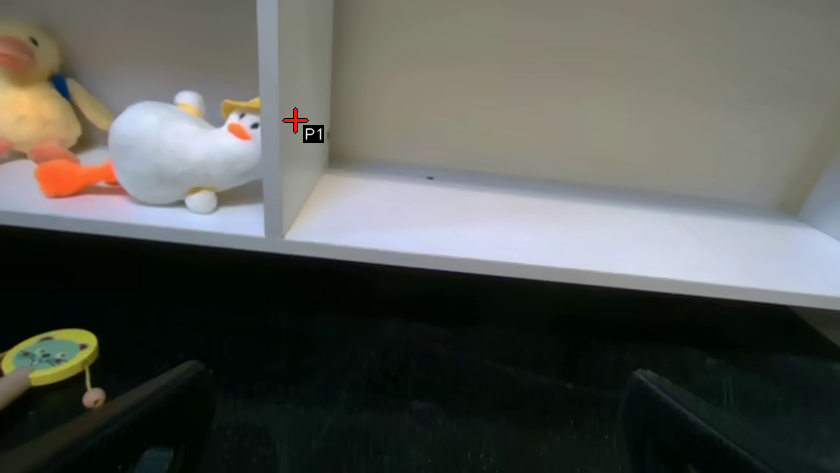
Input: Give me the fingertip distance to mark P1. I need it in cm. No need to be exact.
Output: 25 centimeters
